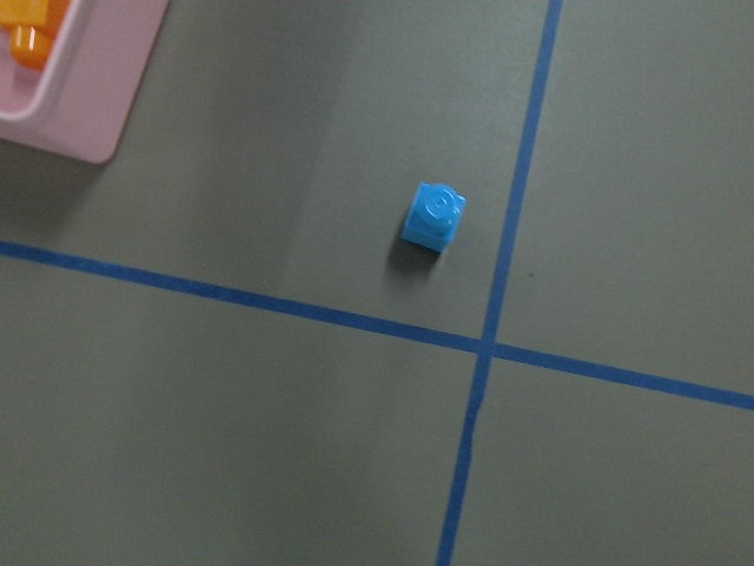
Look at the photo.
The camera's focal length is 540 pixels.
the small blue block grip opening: 3.1cm
